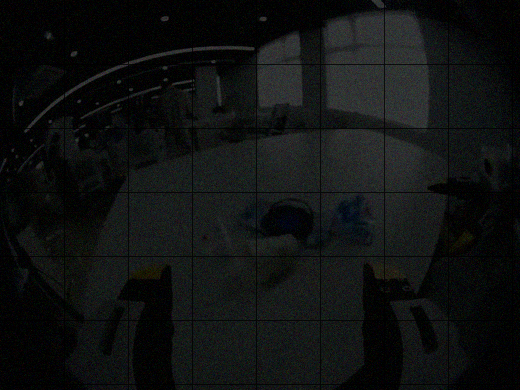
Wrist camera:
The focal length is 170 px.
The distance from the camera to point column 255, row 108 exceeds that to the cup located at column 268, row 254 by 2.59 m.
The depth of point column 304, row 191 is 0.53 m.
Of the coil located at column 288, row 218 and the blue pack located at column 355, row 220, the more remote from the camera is the coil.
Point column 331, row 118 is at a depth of 2.65 m.
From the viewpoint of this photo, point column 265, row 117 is 3.10 m away.
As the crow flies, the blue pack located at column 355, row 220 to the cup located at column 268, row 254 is 0.21 m.
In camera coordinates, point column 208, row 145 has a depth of 2.99 m.
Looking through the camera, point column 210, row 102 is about 4.92 m away.
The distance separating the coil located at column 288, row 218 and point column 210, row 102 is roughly 5.78 m.
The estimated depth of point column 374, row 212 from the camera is 0.41 m.
